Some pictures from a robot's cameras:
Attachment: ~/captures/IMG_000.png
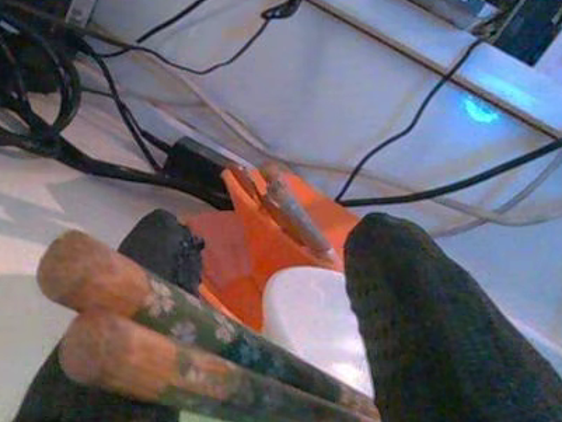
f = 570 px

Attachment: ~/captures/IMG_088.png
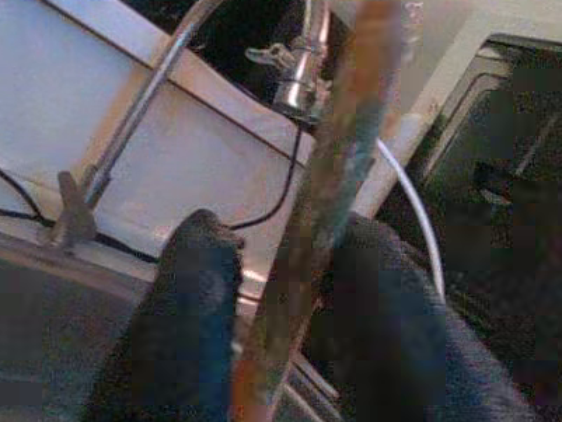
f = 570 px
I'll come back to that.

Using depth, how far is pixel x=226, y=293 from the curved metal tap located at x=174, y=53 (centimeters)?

47.9 cm

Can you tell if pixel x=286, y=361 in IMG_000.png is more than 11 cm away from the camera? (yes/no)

no

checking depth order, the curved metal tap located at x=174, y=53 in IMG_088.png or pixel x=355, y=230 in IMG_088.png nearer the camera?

pixel x=355, y=230 in IMG_088.png

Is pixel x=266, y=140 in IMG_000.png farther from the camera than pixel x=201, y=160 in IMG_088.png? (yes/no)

no

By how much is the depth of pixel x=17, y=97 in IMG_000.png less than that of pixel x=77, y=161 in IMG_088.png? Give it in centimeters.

15.9 cm

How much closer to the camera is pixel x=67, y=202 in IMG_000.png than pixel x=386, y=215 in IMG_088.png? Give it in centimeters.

34.3 cm

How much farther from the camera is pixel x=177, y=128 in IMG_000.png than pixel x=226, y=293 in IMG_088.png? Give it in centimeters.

48.0 cm

